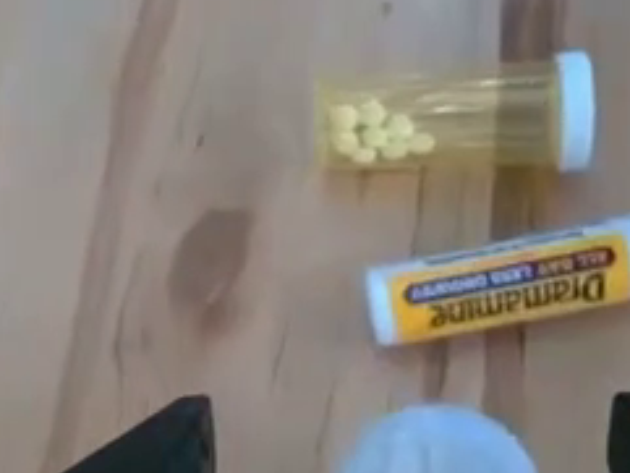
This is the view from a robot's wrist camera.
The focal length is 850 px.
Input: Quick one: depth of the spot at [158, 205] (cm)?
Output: It's roughly 20.9 cm from the lens.
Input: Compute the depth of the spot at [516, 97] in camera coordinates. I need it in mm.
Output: Roughly 205 mm from the viewpoint.
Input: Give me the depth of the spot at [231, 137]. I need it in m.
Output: I'd estimate 0.216 m.
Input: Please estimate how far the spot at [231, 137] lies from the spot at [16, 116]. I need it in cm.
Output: 5.8 cm or so.
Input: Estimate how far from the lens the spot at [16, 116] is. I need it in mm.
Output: Approximately 225 mm.
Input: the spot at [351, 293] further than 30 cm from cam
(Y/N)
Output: N.
